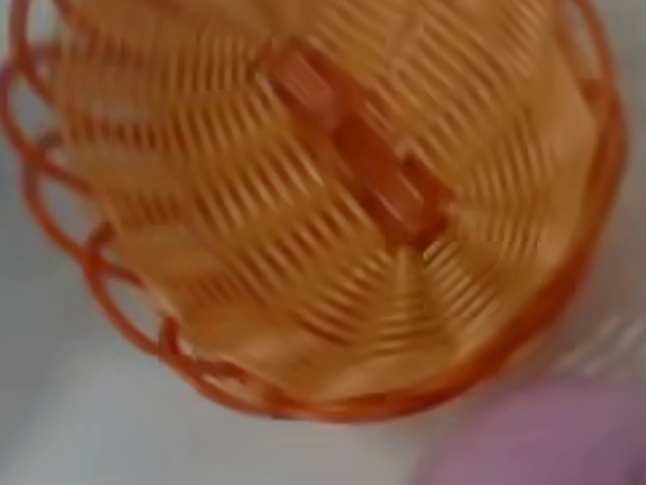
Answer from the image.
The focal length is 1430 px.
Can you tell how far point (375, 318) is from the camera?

0.304 m.

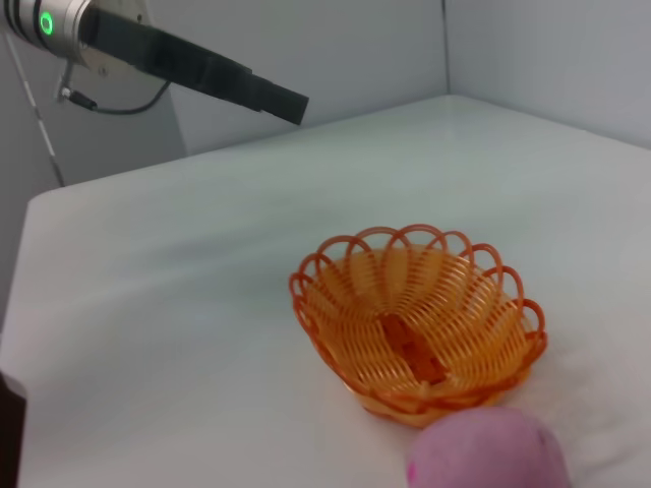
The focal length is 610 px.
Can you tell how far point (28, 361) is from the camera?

0.419 m.

